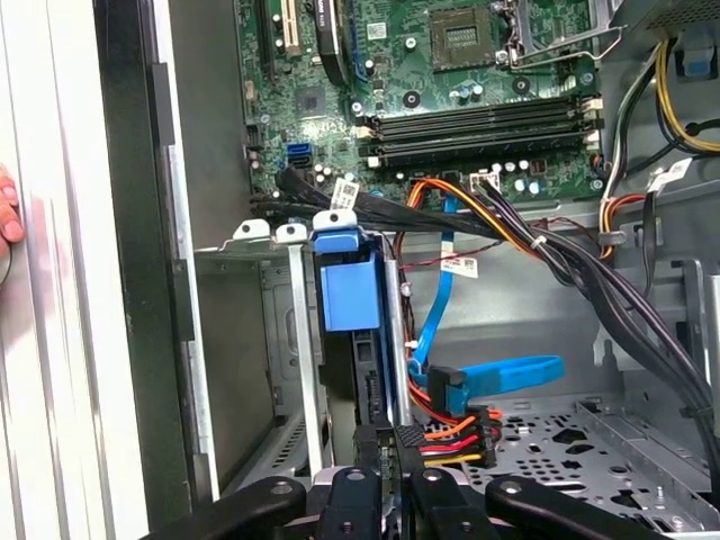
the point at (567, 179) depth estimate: 12.0 in
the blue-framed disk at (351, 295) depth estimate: 7.0 in
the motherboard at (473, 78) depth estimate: 12.1 in
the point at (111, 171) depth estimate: 6.6 in
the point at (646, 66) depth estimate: 11.4 in
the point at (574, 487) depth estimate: 8.5 in
